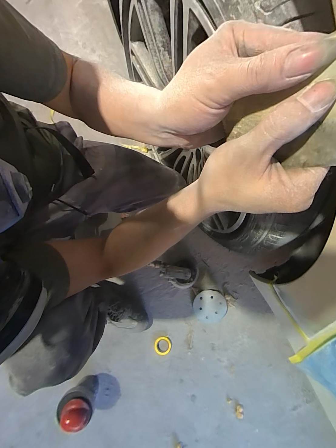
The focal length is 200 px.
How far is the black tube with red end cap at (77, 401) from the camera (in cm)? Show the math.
Edge pixels: (85, 376), (73, 433)
Physical size ≈ 17.8 cm
Size in the image = √((85 - 73)² + (433 - 376)²) = 58 px
Depth = focal length · physical size / size in the image = 200 · 17.8 / 58 = 61.4 cm
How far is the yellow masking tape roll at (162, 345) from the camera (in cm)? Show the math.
Edge pixels: (162, 336), (162, 355)
Physical size ≈ 7.0 cm
Size in the image = 355 - 336 = 19 px
Depth = focal length · physical size / size in the image = 200 · 7.0 / 19 = 73.7 cm
